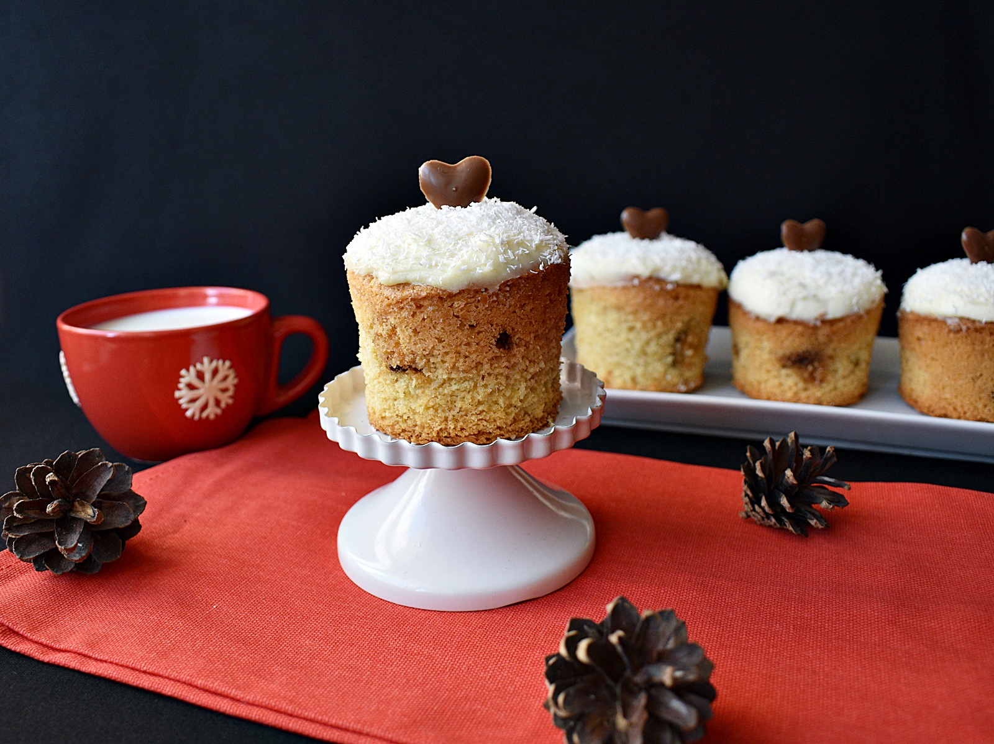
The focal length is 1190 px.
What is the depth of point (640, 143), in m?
0.671
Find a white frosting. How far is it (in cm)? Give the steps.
Position in the image: (456, 244)
Edges: (345, 253), (564, 238)
Apparent size = sqrt((564 - 345)^2 + (253 - 238)^2) = 220 px
Actual size: about 7.4 cm
Depth = focal length * actual size / apparent size = 1190 * 7.4 / 220 = 40.0 cm
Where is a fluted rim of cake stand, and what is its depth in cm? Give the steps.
Position in the image: (465, 453)
Edges: (326, 431), (599, 421)
Apparent size = sqrt((599 - 326)^2 + (431 - 421)^2) = 273 px
Actual size: about 9.5 cm
Depth = focal length * actual size / apparent size = 1190 * 9.5 / 273 = 41.4 cm
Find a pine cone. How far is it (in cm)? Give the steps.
Position in the image: (789, 485)
Edges: (743, 478), (845, 497)
Apparent size = sqrt((845 - 743)^2 + (497 - 478)^2) = 104 px
Actual size: about 4.1 cm
Depth = focal length * actual size / apparent size = 1190 * 4.1 / 104 = 46.9 cm
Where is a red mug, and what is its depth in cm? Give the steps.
Position in the image: (181, 369)
Edges: (66, 379), (326, 357)
Apparent size = sqrt((326 - 66)^2 + (379 - 357)^2) = 261 px
Actual size: about 11.7 cm
Depth = focal length * actual size / apparent size = 1190 * 11.7 / 261 = 53.3 cm
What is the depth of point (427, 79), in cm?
67.8
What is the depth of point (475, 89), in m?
0.676
